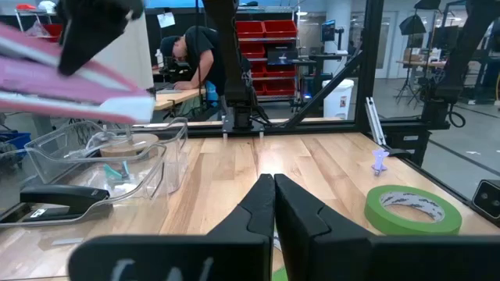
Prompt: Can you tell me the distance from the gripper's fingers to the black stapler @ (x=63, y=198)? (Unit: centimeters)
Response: 42.7 centimeters.

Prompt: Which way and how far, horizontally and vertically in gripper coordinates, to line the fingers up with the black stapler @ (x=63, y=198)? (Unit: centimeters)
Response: Left: 31.0 centimeters, down: 16.3 centimeters.

